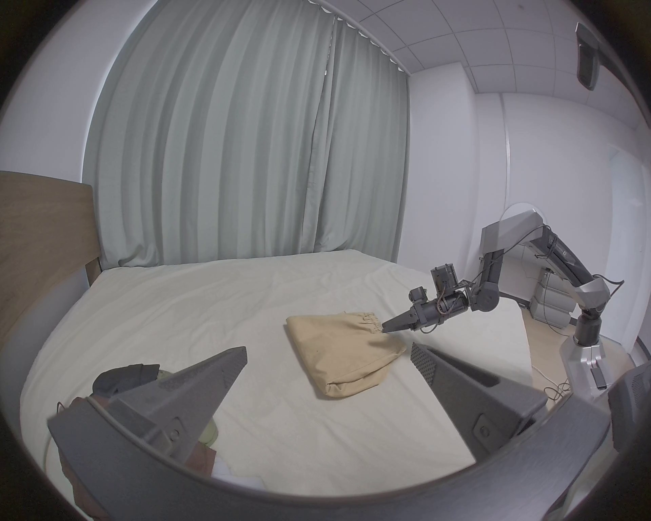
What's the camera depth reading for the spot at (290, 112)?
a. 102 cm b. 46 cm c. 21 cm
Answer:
a
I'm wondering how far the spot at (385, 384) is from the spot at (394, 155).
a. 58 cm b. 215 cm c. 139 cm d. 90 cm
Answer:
b
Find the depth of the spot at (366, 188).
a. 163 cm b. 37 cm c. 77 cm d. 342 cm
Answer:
a
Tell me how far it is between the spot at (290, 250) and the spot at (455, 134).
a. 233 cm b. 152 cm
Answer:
a
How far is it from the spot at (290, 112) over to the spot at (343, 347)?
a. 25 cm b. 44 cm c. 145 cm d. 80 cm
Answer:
c
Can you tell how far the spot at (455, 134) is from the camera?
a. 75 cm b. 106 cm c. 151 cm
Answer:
c
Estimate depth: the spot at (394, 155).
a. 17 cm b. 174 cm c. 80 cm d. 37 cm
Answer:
b
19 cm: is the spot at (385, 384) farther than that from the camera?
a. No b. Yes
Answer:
b
